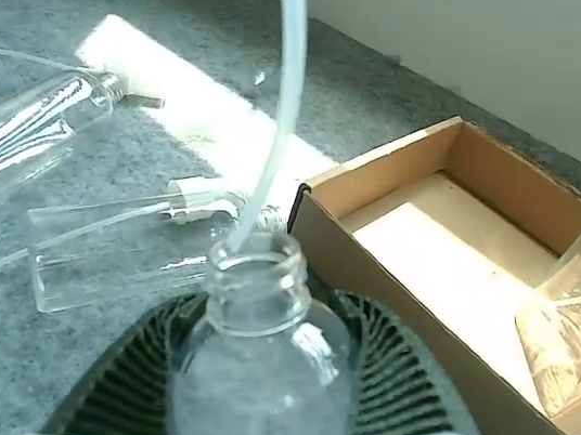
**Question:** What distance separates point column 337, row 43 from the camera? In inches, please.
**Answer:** roughly 18.2 in

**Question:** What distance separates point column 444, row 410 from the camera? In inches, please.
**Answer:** roughly 3.1 in

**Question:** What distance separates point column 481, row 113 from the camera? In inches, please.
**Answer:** roughly 16.8 in

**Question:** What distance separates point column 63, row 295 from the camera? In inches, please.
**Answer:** roughly 8.3 in

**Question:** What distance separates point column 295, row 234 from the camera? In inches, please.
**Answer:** roughly 9.7 in

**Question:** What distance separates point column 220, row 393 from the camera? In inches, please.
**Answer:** roughly 3.7 in

